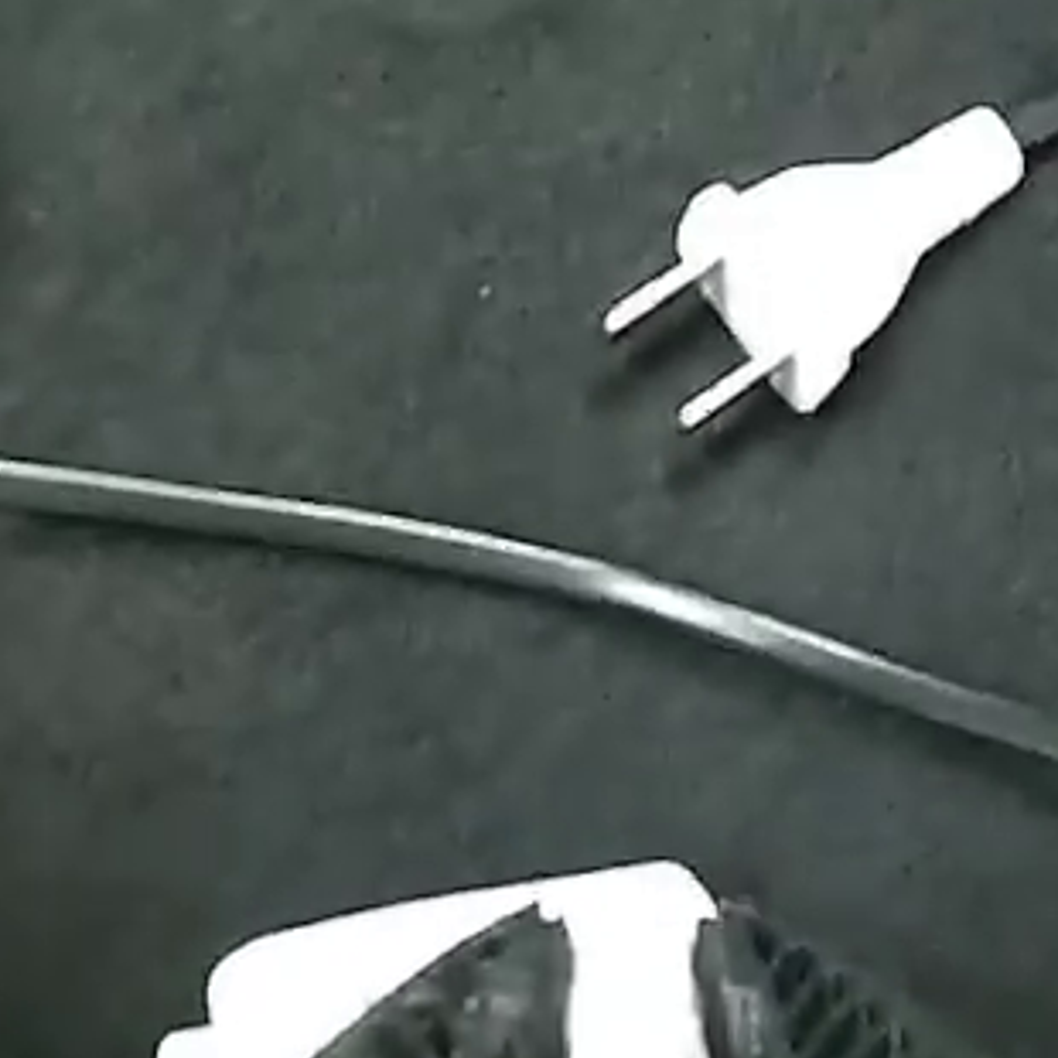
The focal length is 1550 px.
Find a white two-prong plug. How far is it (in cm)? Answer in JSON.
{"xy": [807, 257], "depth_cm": 16.2}
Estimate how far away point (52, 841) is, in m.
0.162
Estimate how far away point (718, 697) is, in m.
0.174
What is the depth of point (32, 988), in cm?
16.1
